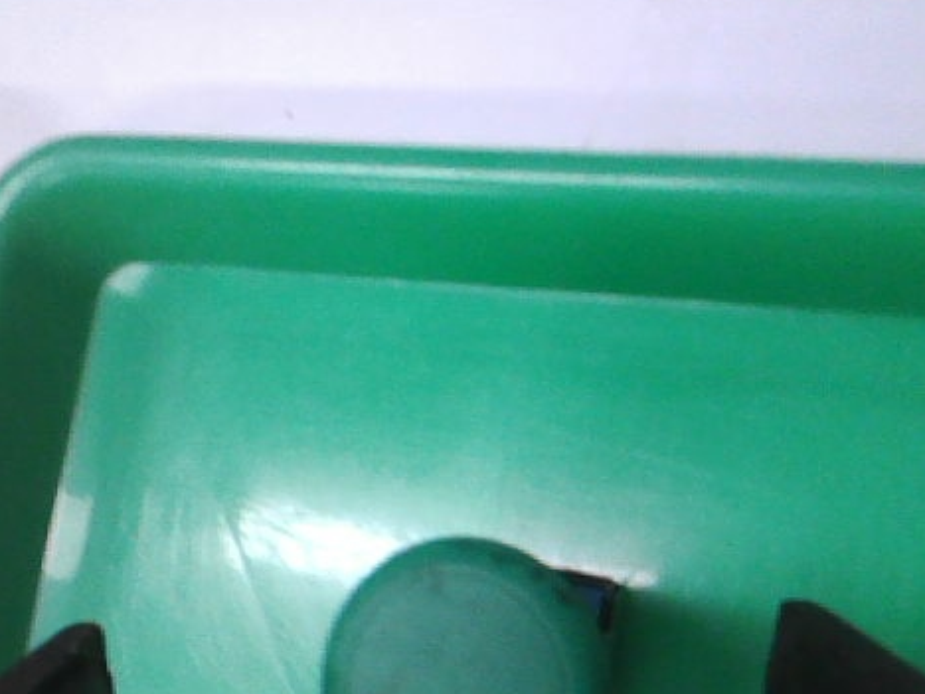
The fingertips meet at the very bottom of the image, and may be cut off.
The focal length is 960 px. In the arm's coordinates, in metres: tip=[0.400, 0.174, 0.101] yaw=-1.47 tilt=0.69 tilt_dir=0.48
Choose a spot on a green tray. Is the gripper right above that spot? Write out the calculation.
Green tray: at (757, 384)
Going straight down, the gripper lands at: (452, 687)
Offset right in the image ≈ 0.042 m
Offset up in the image ≈ 0.056 m
Image right, in the arm's axes = (cos(yaw), sin(yaw)) = (cos(-1.47), sin(-1.47)) = (0.101, -0.995)
Image up, in the arm's axes = (-sin(yaw), cos(yaw)) = (0.995, 0.101)
Move = offset right · image right + offset up · image up = 0.042 · (0.101, -0.995) + 0.056 · (0.995, 0.101) = (0.060, -0.036) m
Goal = tip + move = (0.400, 0.174) + (0.060, -0.036) = (0.460, 0.138) m
Distance to move = √(0.060² + (-0.036)²) = 0.070 m
Lined up (within 0.02 m)? 0.070 ≥ 0.02, so no
